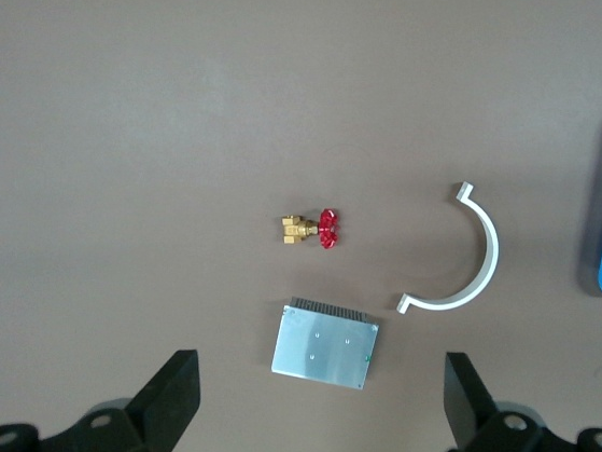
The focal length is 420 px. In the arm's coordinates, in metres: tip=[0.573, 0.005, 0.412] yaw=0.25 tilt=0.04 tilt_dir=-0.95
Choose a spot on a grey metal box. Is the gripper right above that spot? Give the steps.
Grey metal box: at (323, 345)
Where the gripper would land: (336, 224)
Gap right in the image ≈ -0.020 m
Gap up in the image ≈ -0.162 m
Image right, in the arm's axes = (cos(yaw), sin(yaw)) = (cos(0.25), sin(0.25)) = (0.969, 0.247)
Image up, in the arm's axes = (-sin(yaw), cos(yaw)) = (-0.247, 0.969)
Move = gap right × image right + gap up × image up = -0.020 × (0.969, 0.247) + (-0.162) × (-0.247, 0.969) = (0.021, -0.162) m
New position = tip + move = (0.573, 0.005) + (0.021, -0.162) = (0.594, -0.157) m
Distance to move = √(0.021² + (-0.162)²) = 0.163 m
Lined up (within 0.02 m)? 0.163 ≥ 0.02, so no
